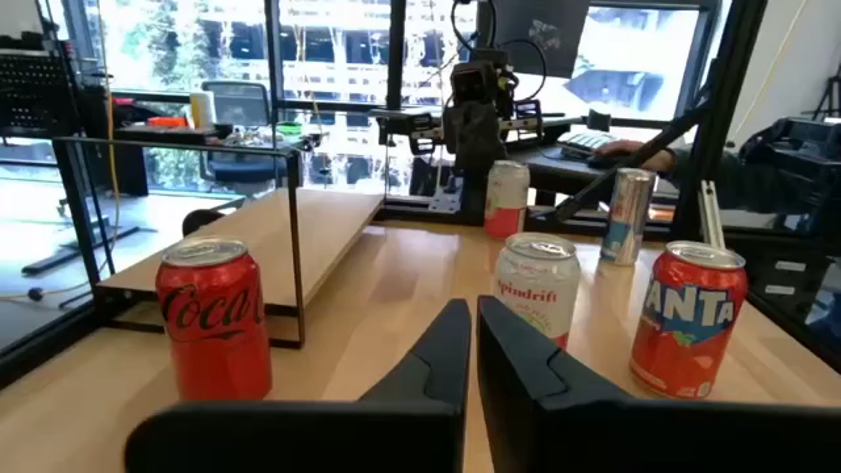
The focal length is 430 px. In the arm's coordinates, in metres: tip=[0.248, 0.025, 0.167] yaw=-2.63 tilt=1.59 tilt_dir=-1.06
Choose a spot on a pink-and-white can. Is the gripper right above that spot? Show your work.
Pink-and-white can: at (539, 270)
Spot straight below the gripper: below the image
Offset right in the image ≈ 0.078 m
Offset up in the image ≈ 0.191 m
Image right, in the arm's axes = (cos(yaw), sin(yaw)) = (cos(-2.63), sin(-2.63)) = (-0.872, -0.490)
Image up, in the arm's axes = (-sin(yaw), cos(yaw)) = (0.490, -0.872)
Move = offset right · image right + offset up · image up = 0.078 · (-0.872, -0.490) + 0.191 · (0.490, -0.872) = (0.026, -0.205) m
Goal = tip + move = (0.248, 0.025) + (0.026, -0.205) = (0.274, -0.180) m
Distance to move = √(0.026² + (-0.205)²) = 0.207 m
Lined up (within 0.02 m)? 0.207 ≥ 0.02, so no
